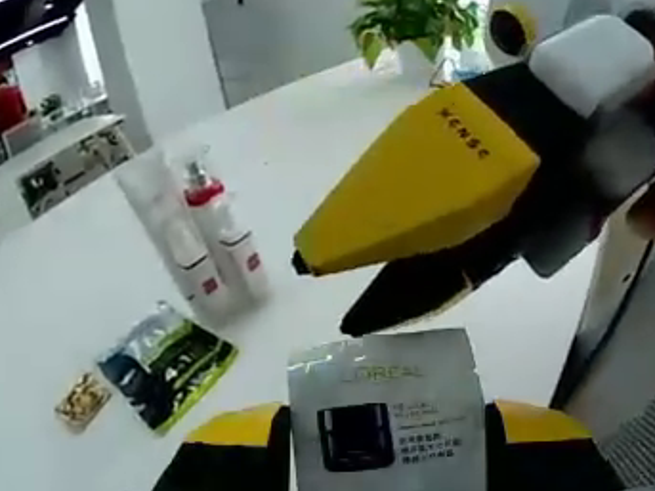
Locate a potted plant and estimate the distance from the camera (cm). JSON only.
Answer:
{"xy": [411, 35], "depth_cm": 97.7}

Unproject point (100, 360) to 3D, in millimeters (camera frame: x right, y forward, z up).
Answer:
(-252, 382, -127)

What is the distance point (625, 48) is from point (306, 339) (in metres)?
0.325

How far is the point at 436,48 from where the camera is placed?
37.88 inches

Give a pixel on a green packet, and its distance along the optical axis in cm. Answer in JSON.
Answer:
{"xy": [159, 365], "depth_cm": 35.8}

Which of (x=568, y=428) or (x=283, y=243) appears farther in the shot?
(x=283, y=243)

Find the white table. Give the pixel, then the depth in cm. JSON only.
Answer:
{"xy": [58, 293], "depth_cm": 52.5}

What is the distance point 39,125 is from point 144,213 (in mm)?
3622

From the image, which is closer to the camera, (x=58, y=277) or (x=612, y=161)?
(x=612, y=161)

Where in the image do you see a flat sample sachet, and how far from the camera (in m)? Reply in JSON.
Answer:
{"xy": [384, 398], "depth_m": 0.111}

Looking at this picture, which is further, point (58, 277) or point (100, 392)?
point (58, 277)

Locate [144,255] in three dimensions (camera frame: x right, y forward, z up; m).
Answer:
(-0.273, 0.556, -0.017)

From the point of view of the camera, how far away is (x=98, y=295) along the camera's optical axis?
0.493 metres

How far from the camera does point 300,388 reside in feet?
0.373

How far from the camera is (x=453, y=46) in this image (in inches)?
39.92

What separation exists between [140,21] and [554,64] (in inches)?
110.80

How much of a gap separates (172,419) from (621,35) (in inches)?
14.48

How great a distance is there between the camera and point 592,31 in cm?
7.0

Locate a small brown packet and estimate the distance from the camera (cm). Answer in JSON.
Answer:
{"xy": [81, 402], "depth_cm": 33.5}

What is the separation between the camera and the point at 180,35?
2.393 m

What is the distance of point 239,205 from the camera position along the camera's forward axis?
2.026 ft

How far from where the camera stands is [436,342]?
117mm
